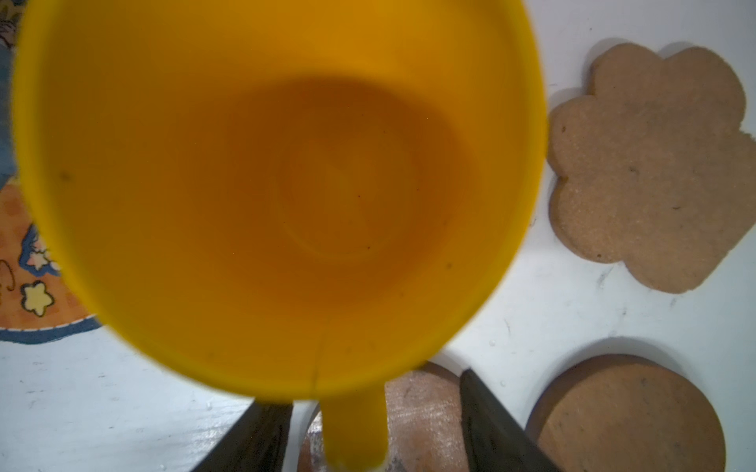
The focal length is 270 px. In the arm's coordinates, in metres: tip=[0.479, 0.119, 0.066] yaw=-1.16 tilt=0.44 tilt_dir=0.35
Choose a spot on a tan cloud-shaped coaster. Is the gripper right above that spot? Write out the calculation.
Tan cloud-shaped coaster: pixel (652, 154)
Spot straight below the gripper: (374, 329)
Offset right in the picture ≈ 0.146 m
Offset up in the picture ≈ 0.089 m
Picture right, in the arm's axes = (cos(yaw), sin(yaw)) = (cos(-1.16), sin(-1.16)) = (0.399, -0.917)
Picture up, in the arm's axes = (-sin(yaw), cos(yaw)) = (0.917, 0.399)
Move = offset right × picture right + offset up × picture up = 0.146 × (0.399, -0.917) + 0.089 × (0.917, 0.399) = (0.140, -0.098) m
Goal = tip + move = (0.479, 0.119) + (0.140, -0.098) = (0.619, 0.021) m
Distance to move = √(0.140² + (-0.098)²) = 0.171 m
Lined up (within 0.02 m)? 0.171 ≥ 0.02, so no
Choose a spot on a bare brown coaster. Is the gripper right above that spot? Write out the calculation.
Bare brown coaster: pixel (620, 415)
Spot straight below the gripper: (374, 329)
Offset right in the picture ≈ 0.134 m
Offset up in the picture ≈ -0.042 m
Picture right, in the arm's axes = (cos(yaw), sin(yaw)) = (cos(-1.16), sin(-1.16)) = (0.399, -0.917)
Picture up, in the arm's axes = (-sin(yaw), cos(yaw)) = (0.917, 0.399)
Move = offset right × picture right + offset up × picture up = 0.134 × (0.399, -0.917) + (-0.042) × (0.917, 0.399) = (0.015, -0.140) m
Goal = tip + move = (0.479, 0.119) + (0.015, -0.140) = (0.494, -0.021) m
Distance to move = √(0.015² + (-0.140)²) = 0.141 m
Lined up (within 0.02 m)? 0.141 ≥ 0.02, so no
